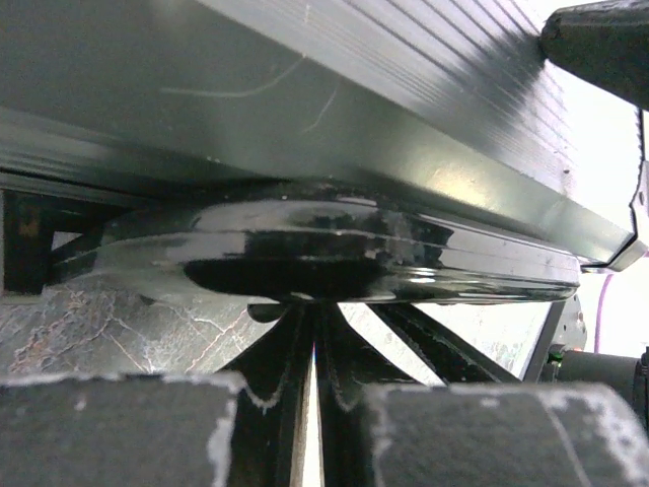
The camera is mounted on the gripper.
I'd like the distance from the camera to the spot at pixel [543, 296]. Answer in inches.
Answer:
The depth is 4.4 in.
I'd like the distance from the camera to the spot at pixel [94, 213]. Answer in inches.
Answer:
The depth is 3.0 in.
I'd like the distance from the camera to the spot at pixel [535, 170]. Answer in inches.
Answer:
The depth is 3.9 in.
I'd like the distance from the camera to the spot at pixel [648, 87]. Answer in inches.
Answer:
The depth is 4.0 in.
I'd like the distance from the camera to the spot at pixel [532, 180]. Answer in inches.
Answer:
The depth is 3.8 in.
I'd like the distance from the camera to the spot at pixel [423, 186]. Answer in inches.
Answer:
The depth is 2.9 in.
